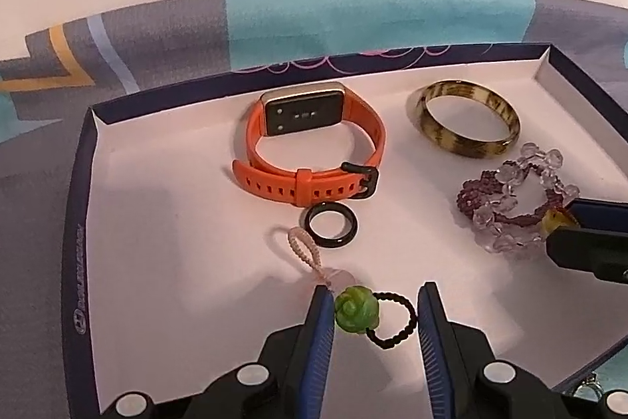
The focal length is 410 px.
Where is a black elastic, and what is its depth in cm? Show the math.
Pixel: (315, 210)
Edge pixels: (313, 239), (349, 207)
Span in the image = sqrt((349 - 313)^2 + (239 - 207)^2) = 48 px
Real span ≈ 2.1 cm
Distance from the camera = focal length * real span / span in the image = 410 * 2.1 / 48 = 17.9 cm
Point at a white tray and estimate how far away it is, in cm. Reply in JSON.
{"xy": [194, 270], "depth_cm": 14.9}
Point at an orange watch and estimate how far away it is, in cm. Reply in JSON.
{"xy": [301, 108], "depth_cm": 19.6}
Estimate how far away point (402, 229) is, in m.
0.176
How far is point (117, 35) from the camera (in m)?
0.207
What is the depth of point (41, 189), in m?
0.160
